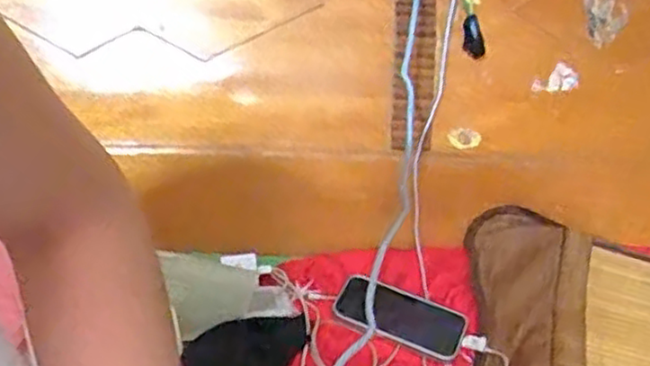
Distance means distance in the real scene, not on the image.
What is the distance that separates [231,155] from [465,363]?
370 mm

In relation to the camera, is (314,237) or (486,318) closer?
(486,318)

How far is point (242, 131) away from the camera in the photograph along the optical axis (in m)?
0.880

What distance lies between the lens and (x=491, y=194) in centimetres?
88.4

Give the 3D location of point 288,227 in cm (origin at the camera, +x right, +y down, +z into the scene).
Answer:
(-4.8, 5.7, 91.3)

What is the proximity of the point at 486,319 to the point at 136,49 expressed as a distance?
535 millimetres

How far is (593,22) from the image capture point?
2.808 ft

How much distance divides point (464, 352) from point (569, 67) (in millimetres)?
368

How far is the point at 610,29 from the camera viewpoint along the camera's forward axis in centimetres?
85.2

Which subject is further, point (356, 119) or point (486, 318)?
point (356, 119)

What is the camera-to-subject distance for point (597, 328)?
0.754m

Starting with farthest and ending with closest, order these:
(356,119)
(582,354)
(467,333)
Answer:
(356,119)
(467,333)
(582,354)

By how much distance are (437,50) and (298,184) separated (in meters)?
0.238

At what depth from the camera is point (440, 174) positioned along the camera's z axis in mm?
891

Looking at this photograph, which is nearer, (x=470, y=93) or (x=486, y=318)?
(x=486, y=318)

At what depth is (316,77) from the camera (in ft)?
2.923

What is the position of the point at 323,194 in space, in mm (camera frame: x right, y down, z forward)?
(-2, 15, 894)

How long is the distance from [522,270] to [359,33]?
1.130 feet

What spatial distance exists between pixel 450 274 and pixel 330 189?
18.1 cm

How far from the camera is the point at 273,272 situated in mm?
839

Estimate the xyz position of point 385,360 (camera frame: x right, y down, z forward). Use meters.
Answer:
(0.065, 0.193, 0.771)

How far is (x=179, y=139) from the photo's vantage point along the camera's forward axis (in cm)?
87.0

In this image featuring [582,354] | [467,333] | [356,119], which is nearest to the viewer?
[582,354]
